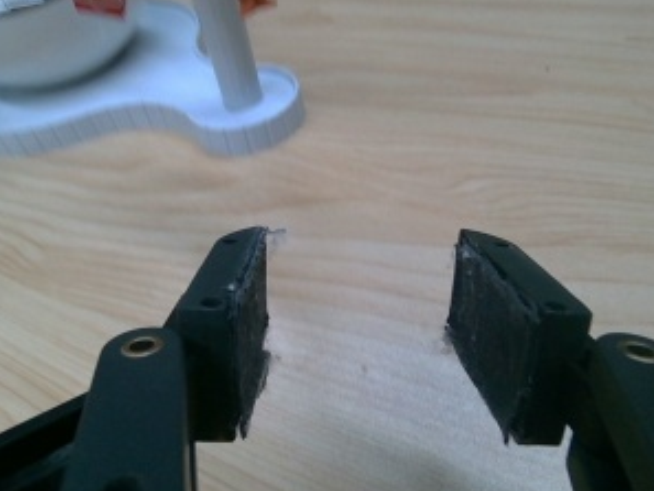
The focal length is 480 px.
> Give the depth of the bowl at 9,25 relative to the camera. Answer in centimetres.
about 22.5 centimetres
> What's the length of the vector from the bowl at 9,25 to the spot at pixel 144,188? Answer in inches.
about 4.0 inches
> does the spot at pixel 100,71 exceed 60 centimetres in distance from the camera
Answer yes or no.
no
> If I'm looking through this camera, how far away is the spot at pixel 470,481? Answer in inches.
about 4.9 inches
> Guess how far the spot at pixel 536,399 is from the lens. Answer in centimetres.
about 7.7 centimetres
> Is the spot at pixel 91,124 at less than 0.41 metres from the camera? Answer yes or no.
yes
